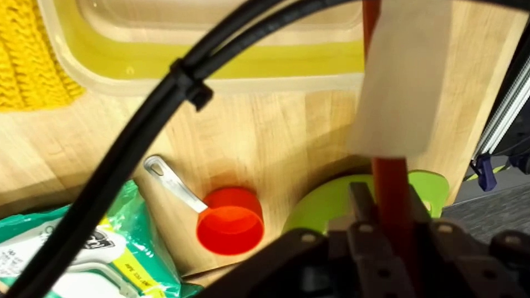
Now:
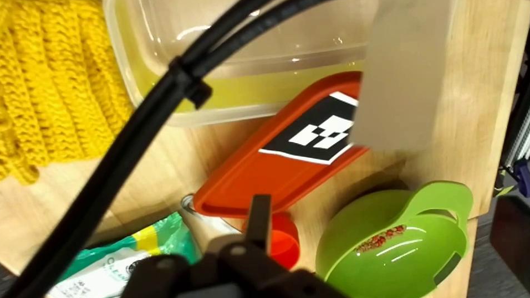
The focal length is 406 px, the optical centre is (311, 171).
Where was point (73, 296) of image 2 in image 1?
[0, 266]
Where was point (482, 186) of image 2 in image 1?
[452, 177]
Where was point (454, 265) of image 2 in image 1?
hidden
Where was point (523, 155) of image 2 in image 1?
[487, 150]
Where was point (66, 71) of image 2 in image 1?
out of view
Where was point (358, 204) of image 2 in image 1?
[331, 186]
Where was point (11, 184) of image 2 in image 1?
out of view
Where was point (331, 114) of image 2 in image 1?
moved
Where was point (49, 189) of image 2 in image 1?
out of view
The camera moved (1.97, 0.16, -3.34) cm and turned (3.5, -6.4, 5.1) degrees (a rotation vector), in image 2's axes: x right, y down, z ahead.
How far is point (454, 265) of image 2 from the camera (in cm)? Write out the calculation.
Same point in image 1: hidden, so can't triangulate
Depth by eye ≈ 51.8 cm
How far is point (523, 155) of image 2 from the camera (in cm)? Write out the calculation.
Same point in image 1: (487, 150)
Lens distortion: small
With the camera's turn undone = (487, 150) rotated by (-3.5, 6.4, -5.1) degrees = (542, 156)
Shift in x = 542 - 523 = 19 px
Pixels from centre = 542 - 311 = 231 px
Depth = (focal length · move right - pixels from centre · move ahead) / shift = (406 · 1.97 - 231 · (-3.34)) / 19 = (799.82 - (-771.54)) / 19 = 1571.36 / 19 = 82.7 cm
